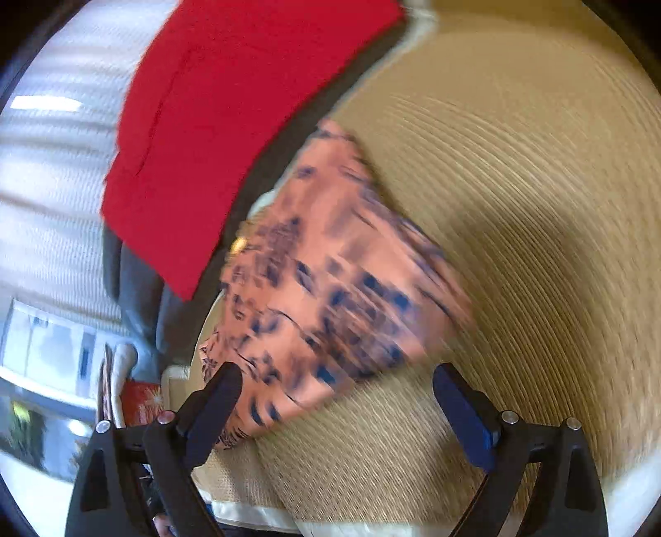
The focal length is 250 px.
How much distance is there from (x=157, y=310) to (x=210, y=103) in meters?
0.732

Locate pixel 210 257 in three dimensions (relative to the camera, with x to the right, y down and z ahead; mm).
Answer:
(-320, -64, 628)

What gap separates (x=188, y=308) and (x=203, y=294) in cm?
10.3

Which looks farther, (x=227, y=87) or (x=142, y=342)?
(x=142, y=342)

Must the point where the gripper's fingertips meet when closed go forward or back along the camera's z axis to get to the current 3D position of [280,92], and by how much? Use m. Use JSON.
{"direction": "forward", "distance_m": 0.237}

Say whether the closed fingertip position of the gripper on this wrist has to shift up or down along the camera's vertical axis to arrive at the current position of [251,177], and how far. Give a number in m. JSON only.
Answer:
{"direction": "up", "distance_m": 0.257}

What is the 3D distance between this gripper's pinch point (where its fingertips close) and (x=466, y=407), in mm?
74

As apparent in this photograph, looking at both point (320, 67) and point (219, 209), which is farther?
point (219, 209)

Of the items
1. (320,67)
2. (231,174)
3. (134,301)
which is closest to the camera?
(320,67)

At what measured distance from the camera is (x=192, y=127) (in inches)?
16.62

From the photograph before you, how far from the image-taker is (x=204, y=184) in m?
0.498

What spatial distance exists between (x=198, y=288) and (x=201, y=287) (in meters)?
0.015

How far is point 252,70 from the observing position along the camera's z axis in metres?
0.340

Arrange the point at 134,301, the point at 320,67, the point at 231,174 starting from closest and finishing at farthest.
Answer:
1. the point at 320,67
2. the point at 231,174
3. the point at 134,301

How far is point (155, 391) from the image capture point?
78.6 centimetres

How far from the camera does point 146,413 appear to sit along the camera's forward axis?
69.2cm

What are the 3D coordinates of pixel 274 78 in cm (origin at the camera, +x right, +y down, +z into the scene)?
(-10.1, -37.3, 34.8)

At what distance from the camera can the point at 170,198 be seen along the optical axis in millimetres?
528

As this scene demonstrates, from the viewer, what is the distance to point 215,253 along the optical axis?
0.627 m

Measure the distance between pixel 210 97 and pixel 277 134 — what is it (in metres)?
0.181

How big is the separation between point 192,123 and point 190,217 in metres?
0.234

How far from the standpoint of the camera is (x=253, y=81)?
0.353 metres

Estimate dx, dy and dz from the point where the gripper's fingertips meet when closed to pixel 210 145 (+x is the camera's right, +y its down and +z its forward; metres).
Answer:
(-0.256, -0.326, 0.312)

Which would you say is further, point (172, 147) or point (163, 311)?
point (163, 311)

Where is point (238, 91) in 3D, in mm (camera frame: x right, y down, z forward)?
(-178, -369, 368)

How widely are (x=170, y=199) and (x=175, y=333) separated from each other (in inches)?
20.96

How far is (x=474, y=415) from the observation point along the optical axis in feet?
0.223
